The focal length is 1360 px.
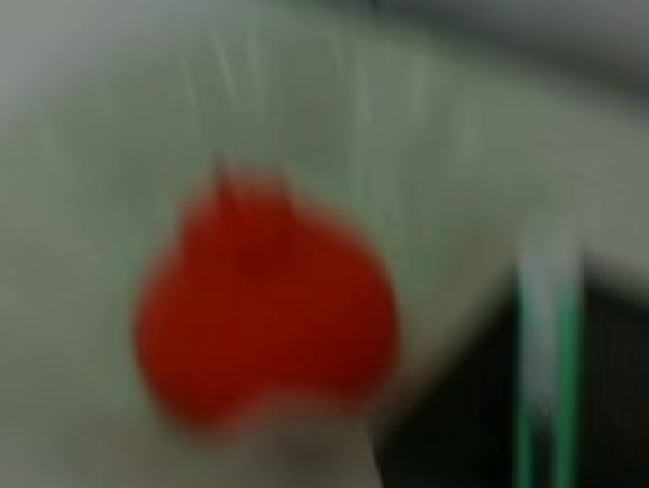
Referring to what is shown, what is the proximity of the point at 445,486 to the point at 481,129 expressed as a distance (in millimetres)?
233

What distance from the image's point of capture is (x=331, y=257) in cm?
43.8

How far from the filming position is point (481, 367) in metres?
0.340

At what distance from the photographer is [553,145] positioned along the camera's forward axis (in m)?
0.556

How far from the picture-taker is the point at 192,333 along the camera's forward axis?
0.432 meters

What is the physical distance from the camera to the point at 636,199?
0.523 metres

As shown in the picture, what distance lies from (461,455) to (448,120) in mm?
204

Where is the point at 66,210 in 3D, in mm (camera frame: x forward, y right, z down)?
(516, -96, -13)

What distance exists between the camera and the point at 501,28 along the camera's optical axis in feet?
1.944

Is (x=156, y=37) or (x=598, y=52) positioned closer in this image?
(x=598, y=52)

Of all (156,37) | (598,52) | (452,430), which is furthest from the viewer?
(156,37)

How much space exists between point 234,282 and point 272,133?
125mm

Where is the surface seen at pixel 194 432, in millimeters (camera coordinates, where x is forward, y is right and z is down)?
(438, -41, 60)

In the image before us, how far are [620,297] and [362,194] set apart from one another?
0.191 metres

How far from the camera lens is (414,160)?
51.8 centimetres

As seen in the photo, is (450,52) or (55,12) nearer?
(450,52)

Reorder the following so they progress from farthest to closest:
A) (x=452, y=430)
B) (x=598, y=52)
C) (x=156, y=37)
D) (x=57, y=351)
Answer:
1. (x=156, y=37)
2. (x=598, y=52)
3. (x=57, y=351)
4. (x=452, y=430)

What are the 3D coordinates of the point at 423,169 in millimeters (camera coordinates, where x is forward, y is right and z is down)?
(516, 38, -28)

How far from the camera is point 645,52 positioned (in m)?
0.546

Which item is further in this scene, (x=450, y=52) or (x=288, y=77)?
(x=450, y=52)

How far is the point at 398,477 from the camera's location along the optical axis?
0.322 meters

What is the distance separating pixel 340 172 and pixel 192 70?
0.237 ft

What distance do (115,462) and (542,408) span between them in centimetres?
18.9
